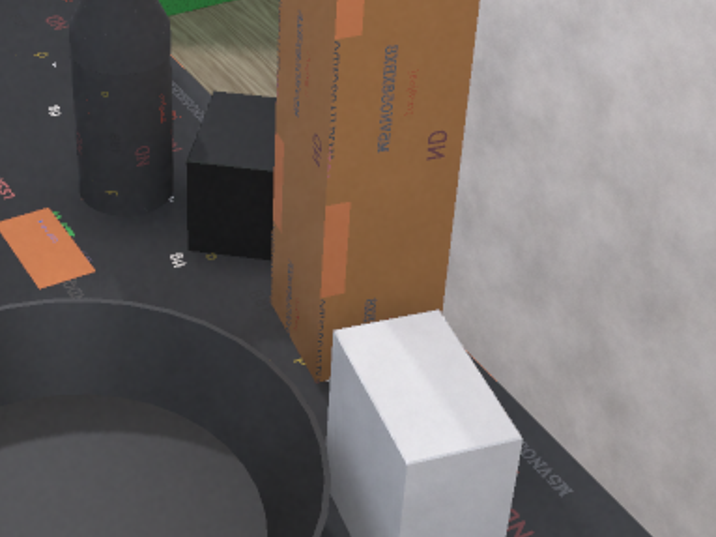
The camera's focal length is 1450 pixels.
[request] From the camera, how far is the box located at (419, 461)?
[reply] About 0.583 metres from the camera.
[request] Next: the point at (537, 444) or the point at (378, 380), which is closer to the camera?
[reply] It looks like the point at (378, 380) is nearer.
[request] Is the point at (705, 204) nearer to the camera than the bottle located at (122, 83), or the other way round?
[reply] The bottle located at (122, 83) sits closer.
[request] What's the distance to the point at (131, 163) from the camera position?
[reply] About 0.837 metres from the camera.
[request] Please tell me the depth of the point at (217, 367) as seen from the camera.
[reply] Estimated at 0.714 metres.
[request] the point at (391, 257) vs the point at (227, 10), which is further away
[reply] It's the point at (227, 10).
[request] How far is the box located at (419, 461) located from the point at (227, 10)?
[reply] Somewhere around 1.919 metres.
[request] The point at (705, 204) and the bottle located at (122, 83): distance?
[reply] Roughly 0.505 metres.
